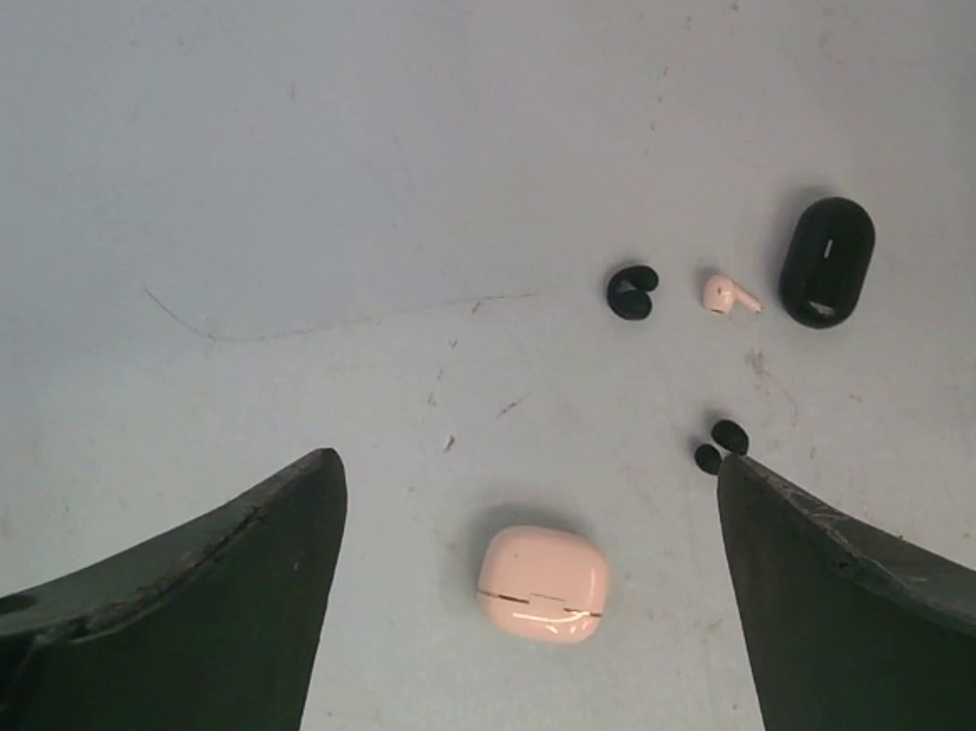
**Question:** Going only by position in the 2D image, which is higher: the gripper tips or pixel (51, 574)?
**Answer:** The gripper tips.

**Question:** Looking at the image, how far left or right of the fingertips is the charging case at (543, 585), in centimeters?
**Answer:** Right by 0.6cm.

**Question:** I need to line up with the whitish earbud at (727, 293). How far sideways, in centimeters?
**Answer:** Right by 9.4cm.

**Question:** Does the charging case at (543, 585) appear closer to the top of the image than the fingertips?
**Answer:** No.

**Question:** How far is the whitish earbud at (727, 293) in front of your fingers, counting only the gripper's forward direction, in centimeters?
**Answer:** About 17.0cm.

